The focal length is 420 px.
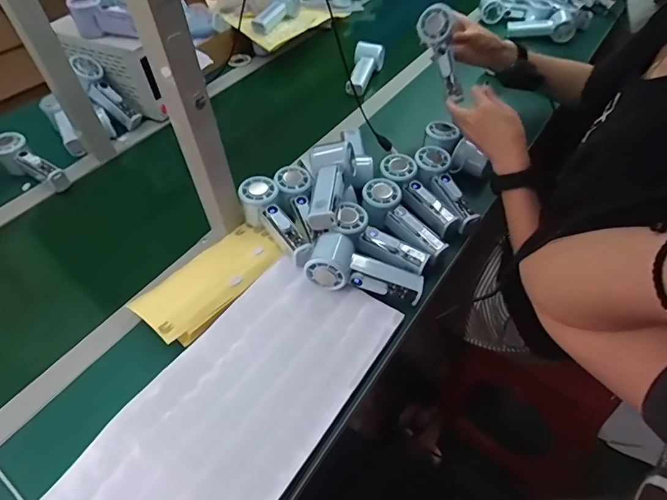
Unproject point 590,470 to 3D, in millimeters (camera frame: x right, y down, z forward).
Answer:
(502, 433, 826)

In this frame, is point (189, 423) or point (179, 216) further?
point (179, 216)

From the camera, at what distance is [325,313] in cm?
55.8

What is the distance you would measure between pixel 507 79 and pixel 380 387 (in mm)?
899

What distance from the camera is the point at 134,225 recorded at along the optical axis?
3.034 feet

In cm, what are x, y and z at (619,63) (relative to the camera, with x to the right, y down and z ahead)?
(51.4, -33.6, 75.9)

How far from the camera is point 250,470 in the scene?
0.428m

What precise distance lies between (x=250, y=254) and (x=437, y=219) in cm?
27.7

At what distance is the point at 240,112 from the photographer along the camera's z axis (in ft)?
3.870

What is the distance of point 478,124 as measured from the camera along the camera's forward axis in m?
0.594

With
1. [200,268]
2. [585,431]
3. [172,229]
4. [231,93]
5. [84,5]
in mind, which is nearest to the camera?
[200,268]

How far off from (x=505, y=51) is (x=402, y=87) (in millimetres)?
189

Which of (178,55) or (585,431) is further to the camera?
(585,431)

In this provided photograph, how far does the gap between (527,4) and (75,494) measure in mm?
1362

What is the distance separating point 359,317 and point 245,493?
235 millimetres

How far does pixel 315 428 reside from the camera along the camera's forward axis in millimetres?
461

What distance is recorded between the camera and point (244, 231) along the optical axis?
64.0 centimetres

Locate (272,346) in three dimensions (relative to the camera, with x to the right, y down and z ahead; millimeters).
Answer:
(-76, 120, 528)

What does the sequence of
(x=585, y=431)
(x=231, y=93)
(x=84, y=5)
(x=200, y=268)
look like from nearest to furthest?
(x=200, y=268) < (x=84, y=5) < (x=585, y=431) < (x=231, y=93)

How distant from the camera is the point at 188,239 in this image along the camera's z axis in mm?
984

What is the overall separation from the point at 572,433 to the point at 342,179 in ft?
2.318

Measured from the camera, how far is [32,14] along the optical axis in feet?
1.952

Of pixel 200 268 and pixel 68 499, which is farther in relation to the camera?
pixel 200 268
